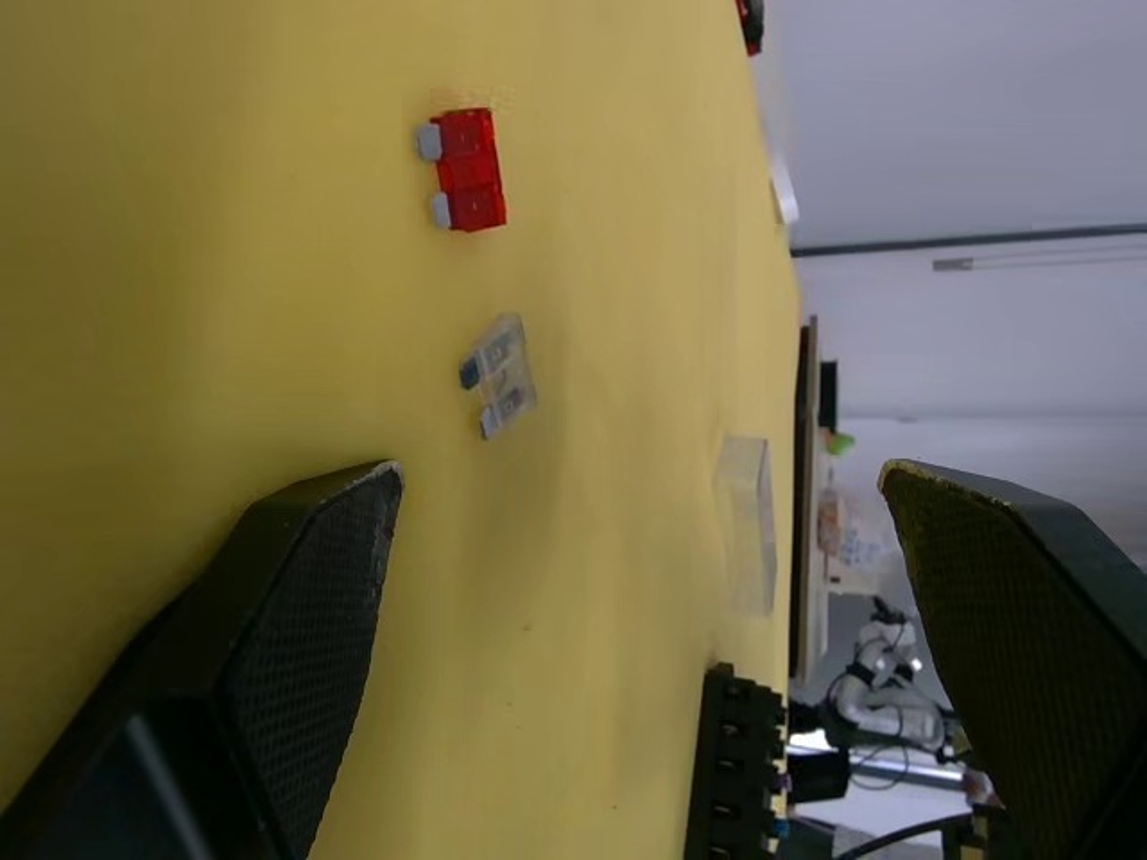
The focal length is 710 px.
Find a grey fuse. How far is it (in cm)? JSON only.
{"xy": [500, 378], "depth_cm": 13.1}
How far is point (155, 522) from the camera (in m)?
0.066
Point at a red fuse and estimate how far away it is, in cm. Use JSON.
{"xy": [466, 169], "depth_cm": 11.1}
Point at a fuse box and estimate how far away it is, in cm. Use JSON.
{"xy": [733, 769], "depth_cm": 29.8}
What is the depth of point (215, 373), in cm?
7.5
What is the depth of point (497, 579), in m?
0.125
